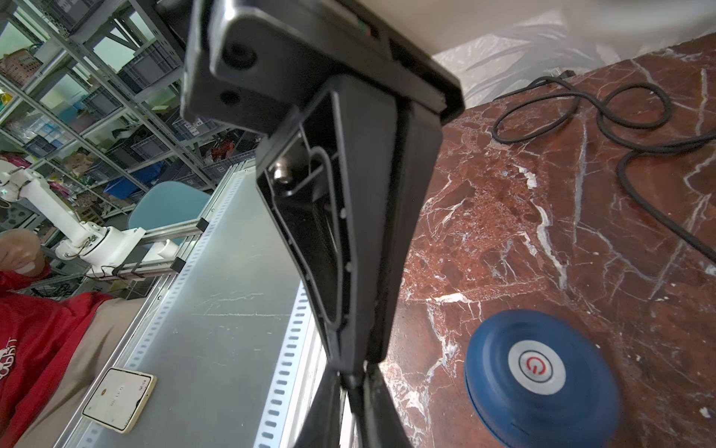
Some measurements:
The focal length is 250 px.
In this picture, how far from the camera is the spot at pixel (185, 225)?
I'd estimate 71.6 cm.

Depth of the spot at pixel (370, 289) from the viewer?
Depth: 7.6 cm.

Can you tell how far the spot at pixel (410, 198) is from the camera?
Somewhere near 8.2 cm.

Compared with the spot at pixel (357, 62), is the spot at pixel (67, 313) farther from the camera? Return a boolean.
True

